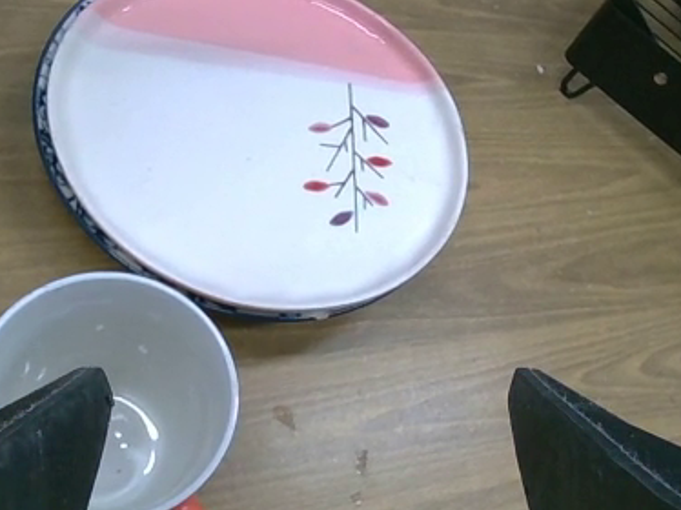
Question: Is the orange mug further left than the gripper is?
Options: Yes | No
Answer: Yes

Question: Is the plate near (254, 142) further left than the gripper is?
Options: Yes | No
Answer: Yes

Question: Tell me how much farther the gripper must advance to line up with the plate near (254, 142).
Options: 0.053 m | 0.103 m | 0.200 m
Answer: 0.200 m

